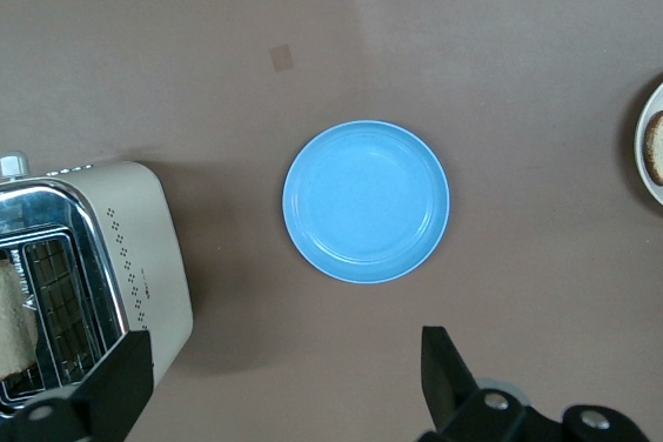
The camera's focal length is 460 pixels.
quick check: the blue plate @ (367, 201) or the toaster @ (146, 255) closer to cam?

the toaster

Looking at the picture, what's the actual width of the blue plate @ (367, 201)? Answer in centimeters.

approximately 19.9 centimeters

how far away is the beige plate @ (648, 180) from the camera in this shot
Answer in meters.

approximately 0.538 meters

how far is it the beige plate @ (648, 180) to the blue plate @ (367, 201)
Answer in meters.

approximately 0.335 meters

